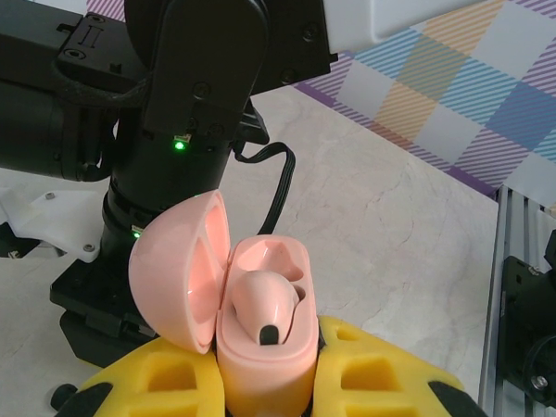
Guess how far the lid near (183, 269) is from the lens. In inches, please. 2.5 inches
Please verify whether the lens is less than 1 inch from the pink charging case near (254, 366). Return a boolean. False
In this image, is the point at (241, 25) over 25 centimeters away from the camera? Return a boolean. False
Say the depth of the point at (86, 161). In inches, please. 6.3 inches
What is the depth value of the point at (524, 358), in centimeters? 38.7 centimeters
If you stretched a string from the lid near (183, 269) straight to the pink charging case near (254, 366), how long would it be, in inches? 0.8 inches
